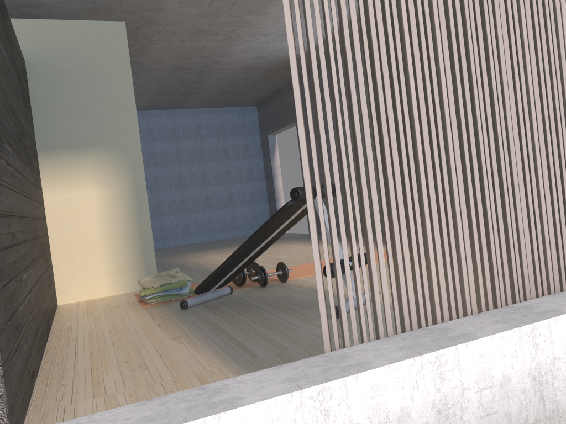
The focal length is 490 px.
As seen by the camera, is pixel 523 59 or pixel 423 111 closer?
pixel 423 111

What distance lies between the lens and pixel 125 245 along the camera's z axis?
453 cm

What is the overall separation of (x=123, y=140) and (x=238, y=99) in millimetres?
5446

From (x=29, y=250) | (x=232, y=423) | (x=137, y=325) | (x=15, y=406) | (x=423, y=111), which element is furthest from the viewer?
(x=137, y=325)

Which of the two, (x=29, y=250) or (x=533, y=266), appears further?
(x=29, y=250)

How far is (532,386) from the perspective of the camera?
1.36m

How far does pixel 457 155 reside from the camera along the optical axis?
5.07 ft

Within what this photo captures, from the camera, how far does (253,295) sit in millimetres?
3681

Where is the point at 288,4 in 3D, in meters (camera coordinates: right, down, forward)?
(0.01, -0.56, 1.33)

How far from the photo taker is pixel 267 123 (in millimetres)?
10196

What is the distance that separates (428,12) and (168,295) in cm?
299

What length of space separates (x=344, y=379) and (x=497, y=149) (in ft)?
3.15

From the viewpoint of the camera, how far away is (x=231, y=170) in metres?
10.4

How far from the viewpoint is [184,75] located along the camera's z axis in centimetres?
755

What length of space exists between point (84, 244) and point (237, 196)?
20.1ft

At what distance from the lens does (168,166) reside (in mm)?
9904

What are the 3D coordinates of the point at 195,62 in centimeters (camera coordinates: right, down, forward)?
(-123, -213, 694)

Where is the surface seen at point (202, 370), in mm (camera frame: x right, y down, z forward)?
(-345, 681, 2102)

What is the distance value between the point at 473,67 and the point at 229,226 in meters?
8.99

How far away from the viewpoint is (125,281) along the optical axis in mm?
4525

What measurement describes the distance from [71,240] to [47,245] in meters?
0.31

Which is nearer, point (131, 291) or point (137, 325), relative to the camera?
point (137, 325)

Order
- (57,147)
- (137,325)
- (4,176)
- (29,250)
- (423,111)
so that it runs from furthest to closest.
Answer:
(57,147) > (137,325) > (29,250) > (4,176) > (423,111)
